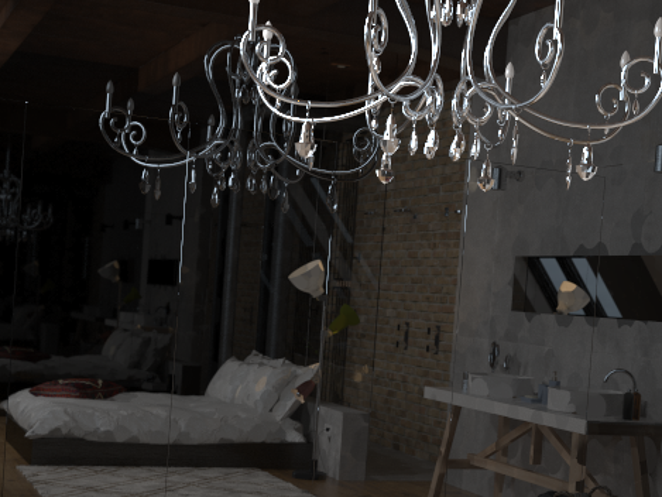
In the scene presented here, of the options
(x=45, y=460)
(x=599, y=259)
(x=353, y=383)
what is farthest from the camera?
(x=599, y=259)

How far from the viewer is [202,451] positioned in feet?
17.6

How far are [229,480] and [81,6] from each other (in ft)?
6.74

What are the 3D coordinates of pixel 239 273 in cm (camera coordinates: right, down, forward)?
(-39, 11, 543)

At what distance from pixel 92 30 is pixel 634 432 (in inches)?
126

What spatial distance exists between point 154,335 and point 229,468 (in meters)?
0.66

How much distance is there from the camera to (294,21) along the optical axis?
5530 mm

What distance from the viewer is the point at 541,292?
19.5 ft

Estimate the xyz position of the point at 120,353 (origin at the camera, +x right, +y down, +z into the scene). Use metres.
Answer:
(-0.87, 0.44, 5.24)

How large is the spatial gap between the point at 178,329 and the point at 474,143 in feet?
5.41

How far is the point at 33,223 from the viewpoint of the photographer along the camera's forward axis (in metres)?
5.13

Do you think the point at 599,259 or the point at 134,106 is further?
the point at 599,259

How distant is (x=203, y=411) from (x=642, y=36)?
2829mm

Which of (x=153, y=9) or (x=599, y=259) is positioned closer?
(x=153, y=9)

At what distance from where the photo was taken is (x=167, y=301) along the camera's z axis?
5314 mm

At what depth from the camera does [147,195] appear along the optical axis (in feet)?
17.4

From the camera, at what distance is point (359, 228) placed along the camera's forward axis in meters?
5.63

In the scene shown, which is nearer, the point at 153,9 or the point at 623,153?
the point at 153,9

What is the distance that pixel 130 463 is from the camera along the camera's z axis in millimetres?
5249

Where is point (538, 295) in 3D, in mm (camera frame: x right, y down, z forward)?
(994, 226, 5952)

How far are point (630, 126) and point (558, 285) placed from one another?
0.88m

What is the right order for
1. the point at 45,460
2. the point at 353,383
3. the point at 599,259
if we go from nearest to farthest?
the point at 45,460 < the point at 353,383 < the point at 599,259

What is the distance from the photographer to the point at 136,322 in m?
5.27
